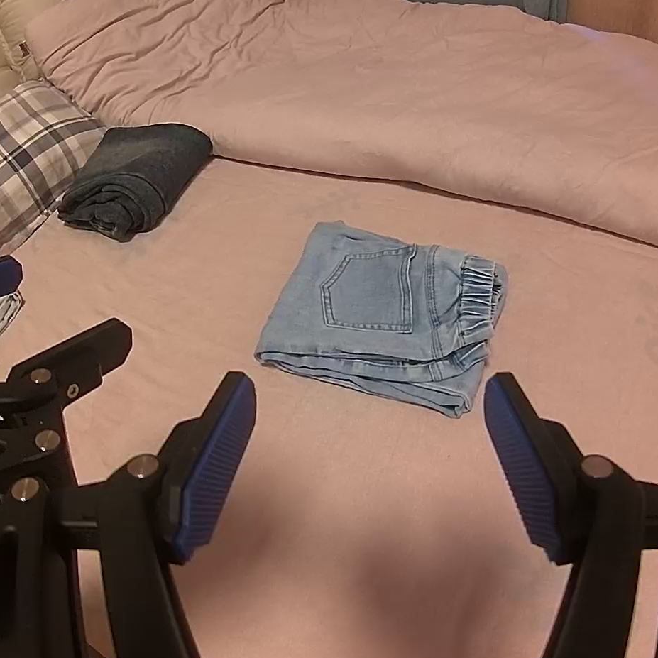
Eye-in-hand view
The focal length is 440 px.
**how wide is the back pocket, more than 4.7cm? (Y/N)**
Y.

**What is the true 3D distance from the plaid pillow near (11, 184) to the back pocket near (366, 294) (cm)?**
65.9cm.

